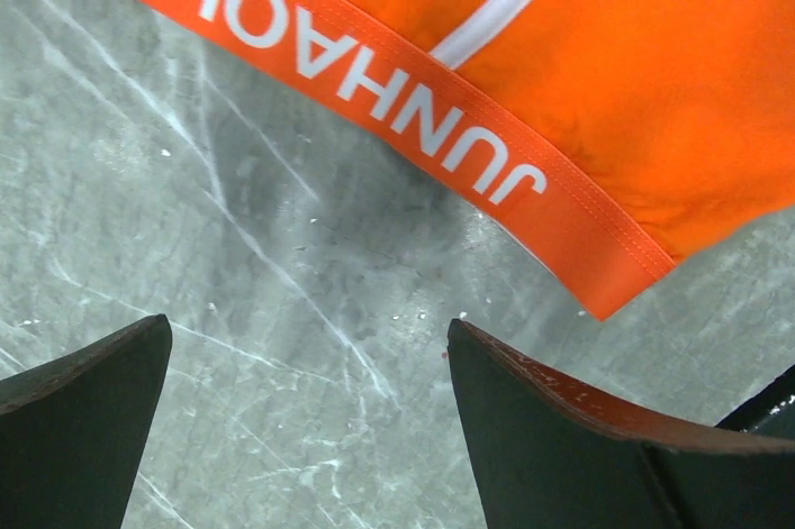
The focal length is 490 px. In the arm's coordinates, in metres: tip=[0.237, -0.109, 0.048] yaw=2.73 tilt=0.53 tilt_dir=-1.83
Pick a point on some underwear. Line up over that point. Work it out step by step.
Underwear: pixel (601, 117)
Spot straight below the gripper: (321, 280)
Error right in the picture ≈ 0.088 m
Error up in the picture ≈ 0.063 m
Picture right, in the arm's axes = (cos(yaw), sin(yaw)) = (cos(2.73), sin(2.73)) = (-0.916, 0.400)
Picture up, in the arm's axes = (-sin(yaw), cos(yaw)) = (-0.400, -0.916)
Move = error right × picture right + error up × picture up = 0.088 × (-0.916, 0.400) + 0.063 × (-0.400, -0.916) = (-0.106, -0.023) m
New position = tip + move = (0.237, -0.109) + (-0.106, -0.023) = (0.131, -0.132) m
Length of the move = √((-0.106)² + (-0.023)²) = 0.108 m
Lined up to begin with (within 0.02 m)? 0.108 ≥ 0.02, so no
